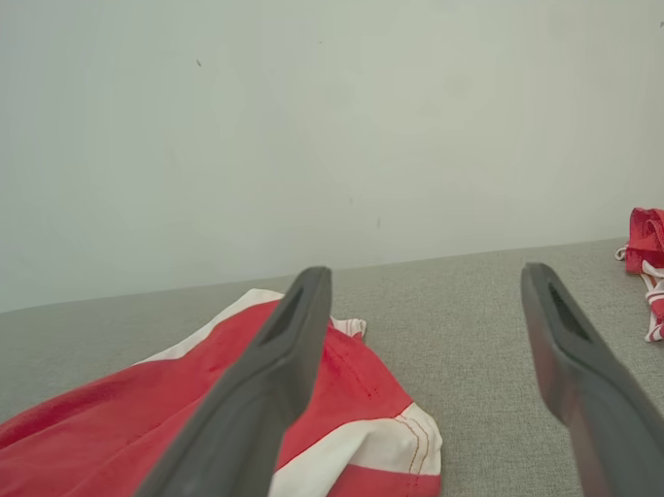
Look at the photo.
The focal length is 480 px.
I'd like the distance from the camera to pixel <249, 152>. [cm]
69.2 centimeters

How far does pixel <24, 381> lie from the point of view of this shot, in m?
0.454 meters

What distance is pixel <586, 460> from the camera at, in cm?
6.5 centimeters

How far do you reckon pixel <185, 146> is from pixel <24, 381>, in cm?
37.0 centimeters

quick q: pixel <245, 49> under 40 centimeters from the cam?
No

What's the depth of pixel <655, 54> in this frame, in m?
0.500 meters

